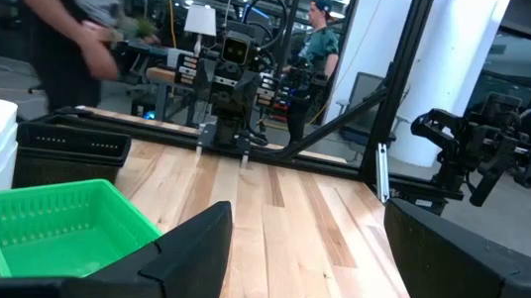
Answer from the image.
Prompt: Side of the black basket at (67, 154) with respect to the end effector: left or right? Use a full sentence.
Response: With the gripper as reference, the black basket at (67, 154) sits to the left.

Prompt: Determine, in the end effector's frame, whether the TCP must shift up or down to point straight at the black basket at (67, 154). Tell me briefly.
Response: You'd move down.

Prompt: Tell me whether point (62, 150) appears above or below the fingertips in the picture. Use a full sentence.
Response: Point (62, 150) appears above the fingertips in the picture.

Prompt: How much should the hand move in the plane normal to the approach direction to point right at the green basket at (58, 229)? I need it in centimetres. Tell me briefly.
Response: Move 24.7 centimetres to the left and 13.2 centimetres down.

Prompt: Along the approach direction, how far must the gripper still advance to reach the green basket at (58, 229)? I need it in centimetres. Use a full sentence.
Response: The approach-axis offset between the TCP and the green basket at (58, 229) is 19.8 centimetres.

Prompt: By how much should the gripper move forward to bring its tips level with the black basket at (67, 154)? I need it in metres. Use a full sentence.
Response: Depth-wise, along the approach, the black basket at (67, 154) lies in front of the fingers by 0.315 metres.

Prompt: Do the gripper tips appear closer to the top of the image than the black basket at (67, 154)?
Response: No.

